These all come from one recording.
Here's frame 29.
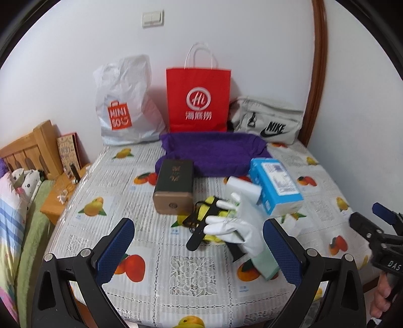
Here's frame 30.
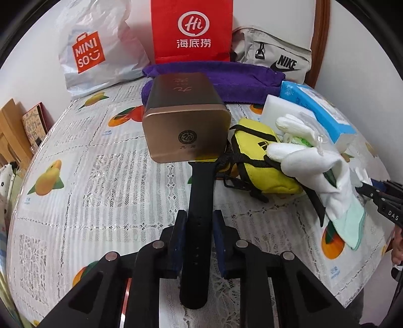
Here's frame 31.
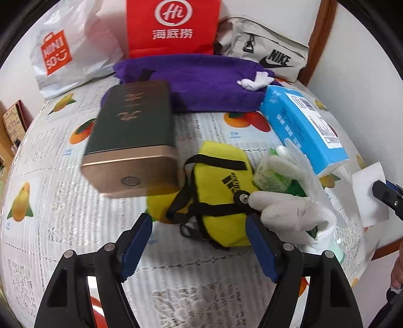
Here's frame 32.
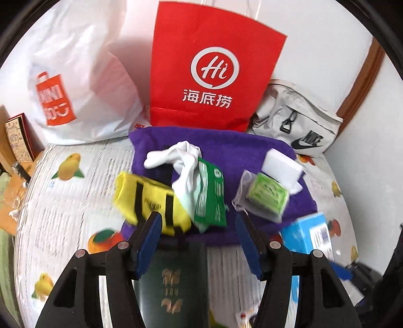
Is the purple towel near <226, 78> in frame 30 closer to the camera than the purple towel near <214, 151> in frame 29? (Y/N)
Y
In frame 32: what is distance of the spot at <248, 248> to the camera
8.3 centimeters
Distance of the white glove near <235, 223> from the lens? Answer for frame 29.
23.6 centimeters
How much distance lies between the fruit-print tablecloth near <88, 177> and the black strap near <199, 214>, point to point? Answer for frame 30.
13.7 centimeters
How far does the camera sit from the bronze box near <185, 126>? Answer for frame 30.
13.5 centimeters
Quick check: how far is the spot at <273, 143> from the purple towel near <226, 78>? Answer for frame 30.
30.9 centimeters
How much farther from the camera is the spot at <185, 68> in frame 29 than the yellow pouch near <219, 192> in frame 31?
30.0 centimeters
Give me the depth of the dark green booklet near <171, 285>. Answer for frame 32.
12.4 centimeters
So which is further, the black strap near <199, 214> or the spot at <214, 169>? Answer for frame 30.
the spot at <214, 169>
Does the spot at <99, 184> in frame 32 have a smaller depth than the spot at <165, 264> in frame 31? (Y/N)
N
